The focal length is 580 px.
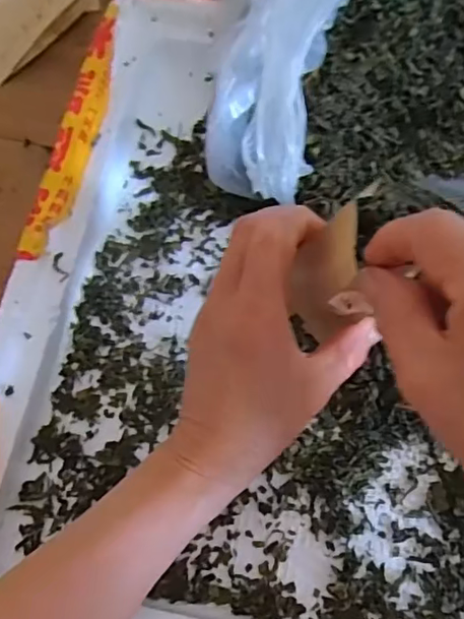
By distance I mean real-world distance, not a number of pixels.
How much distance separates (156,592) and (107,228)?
0.244 metres

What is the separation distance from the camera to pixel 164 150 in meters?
0.452

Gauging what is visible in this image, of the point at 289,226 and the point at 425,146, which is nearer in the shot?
the point at 289,226

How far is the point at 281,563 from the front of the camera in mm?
315

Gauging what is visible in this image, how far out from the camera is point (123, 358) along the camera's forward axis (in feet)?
1.238

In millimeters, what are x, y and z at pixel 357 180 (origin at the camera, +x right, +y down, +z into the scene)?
(84, -82, 399)

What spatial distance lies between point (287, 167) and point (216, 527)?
0.205 m

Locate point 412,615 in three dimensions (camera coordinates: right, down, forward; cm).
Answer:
(10.2, 17.1, 29.6)

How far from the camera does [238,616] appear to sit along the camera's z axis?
297mm

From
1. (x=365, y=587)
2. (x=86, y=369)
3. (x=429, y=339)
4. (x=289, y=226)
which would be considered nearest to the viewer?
(x=429, y=339)

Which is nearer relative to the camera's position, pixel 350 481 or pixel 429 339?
pixel 429 339

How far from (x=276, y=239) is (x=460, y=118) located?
0.812 feet

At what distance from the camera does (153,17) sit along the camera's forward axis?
474mm

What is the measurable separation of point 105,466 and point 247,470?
0.385 feet

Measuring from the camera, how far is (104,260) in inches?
16.19

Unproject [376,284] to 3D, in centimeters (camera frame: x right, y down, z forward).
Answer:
(5.7, -0.9, 23.0)

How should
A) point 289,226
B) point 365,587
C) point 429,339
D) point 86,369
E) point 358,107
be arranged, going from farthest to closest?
point 358,107 > point 86,369 > point 365,587 > point 289,226 > point 429,339

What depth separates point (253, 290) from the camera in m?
0.257

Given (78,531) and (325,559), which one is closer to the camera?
(78,531)

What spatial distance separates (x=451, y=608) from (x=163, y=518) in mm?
172

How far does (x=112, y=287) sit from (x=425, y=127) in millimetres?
247

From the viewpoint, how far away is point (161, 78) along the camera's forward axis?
470 mm

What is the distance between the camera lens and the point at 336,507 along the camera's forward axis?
324 mm
